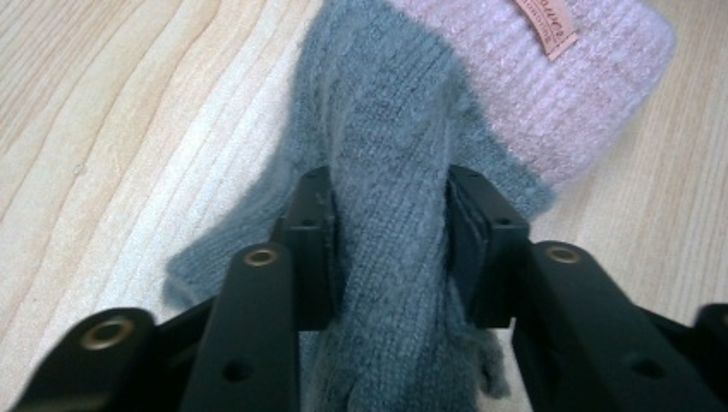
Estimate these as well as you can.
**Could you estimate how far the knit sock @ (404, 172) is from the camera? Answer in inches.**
3.4 inches

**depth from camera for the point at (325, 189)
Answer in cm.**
9.2 centimetres

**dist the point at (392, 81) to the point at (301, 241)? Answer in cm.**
4.4 centimetres

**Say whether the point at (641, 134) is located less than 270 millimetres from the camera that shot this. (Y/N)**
Y

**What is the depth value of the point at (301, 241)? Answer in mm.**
77 millimetres

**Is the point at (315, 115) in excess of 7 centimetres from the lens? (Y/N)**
Y

